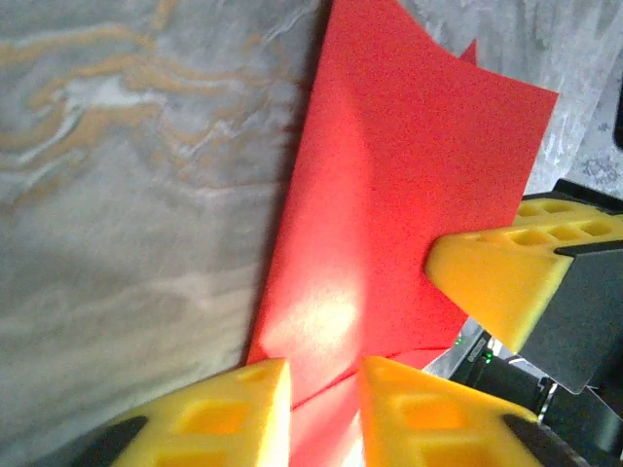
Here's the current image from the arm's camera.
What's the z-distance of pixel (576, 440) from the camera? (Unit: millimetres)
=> 330 mm
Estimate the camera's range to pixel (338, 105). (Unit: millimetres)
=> 75 mm
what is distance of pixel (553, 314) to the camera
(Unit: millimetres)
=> 114 mm
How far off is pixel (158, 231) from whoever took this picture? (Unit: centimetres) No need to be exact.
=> 6 cm
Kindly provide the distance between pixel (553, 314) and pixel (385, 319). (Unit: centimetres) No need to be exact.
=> 5 cm
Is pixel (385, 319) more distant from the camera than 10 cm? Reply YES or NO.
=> YES
